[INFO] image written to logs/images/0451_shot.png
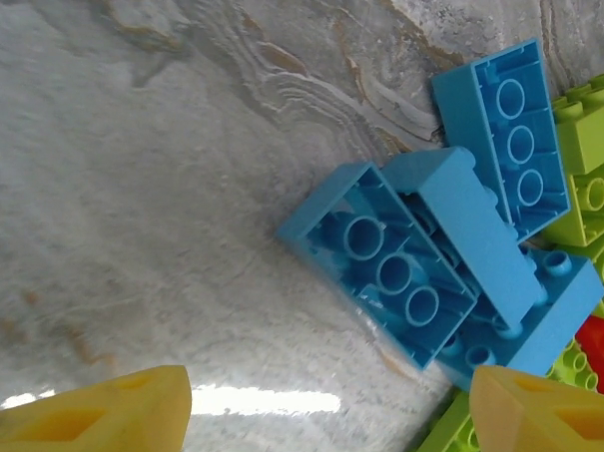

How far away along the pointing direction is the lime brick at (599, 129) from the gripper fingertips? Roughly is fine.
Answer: 7 centimetres.
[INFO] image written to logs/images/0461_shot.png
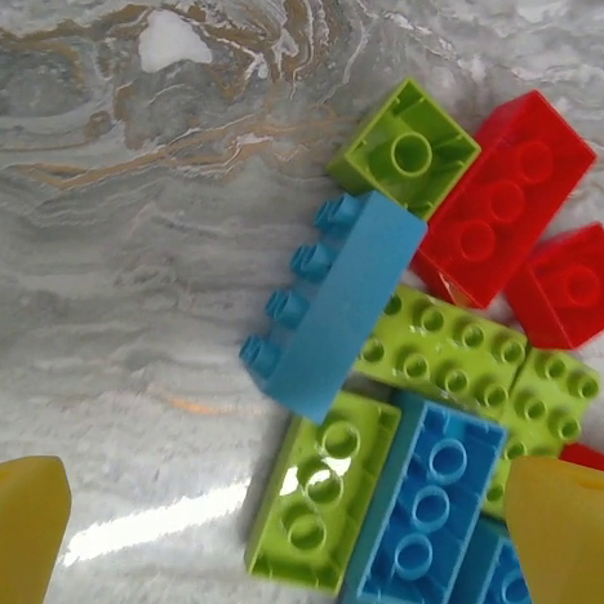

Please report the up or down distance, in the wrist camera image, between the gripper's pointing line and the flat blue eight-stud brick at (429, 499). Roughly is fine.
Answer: 6 centimetres down.
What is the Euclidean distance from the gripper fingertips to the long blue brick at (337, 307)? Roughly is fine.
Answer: 6 centimetres.
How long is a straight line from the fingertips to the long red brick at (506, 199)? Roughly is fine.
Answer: 12 centimetres.
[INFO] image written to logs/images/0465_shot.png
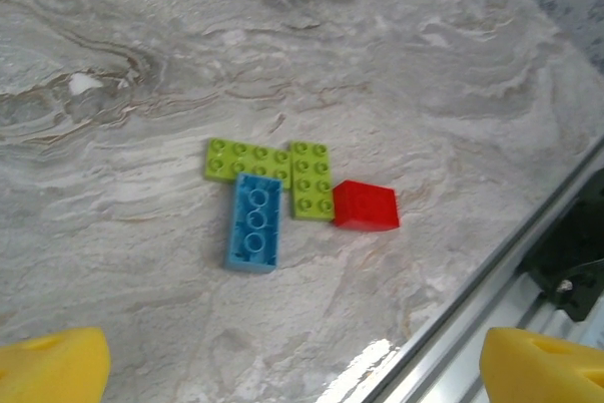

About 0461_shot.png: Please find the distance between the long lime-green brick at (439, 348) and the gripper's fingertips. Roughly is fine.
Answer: 9 centimetres.
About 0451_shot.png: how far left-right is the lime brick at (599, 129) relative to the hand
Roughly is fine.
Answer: 10 centimetres to the right.
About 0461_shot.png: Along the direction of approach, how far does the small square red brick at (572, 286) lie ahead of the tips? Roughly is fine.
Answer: 8 centimetres.
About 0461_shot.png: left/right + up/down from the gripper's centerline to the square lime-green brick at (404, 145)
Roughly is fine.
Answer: 4 centimetres to the right, 5 centimetres up.
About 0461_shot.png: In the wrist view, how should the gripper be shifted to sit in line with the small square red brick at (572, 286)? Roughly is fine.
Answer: 9 centimetres to the right, 0 centimetres up.
